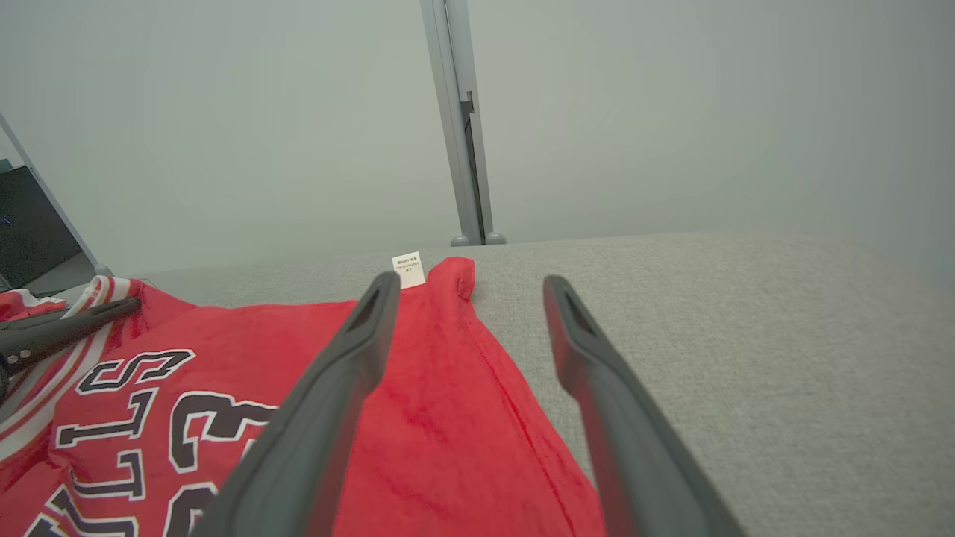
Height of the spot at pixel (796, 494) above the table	0.0cm
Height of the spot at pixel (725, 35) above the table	17.9cm
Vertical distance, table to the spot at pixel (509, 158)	2.8cm
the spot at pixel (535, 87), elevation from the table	13.6cm
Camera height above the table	17.6cm
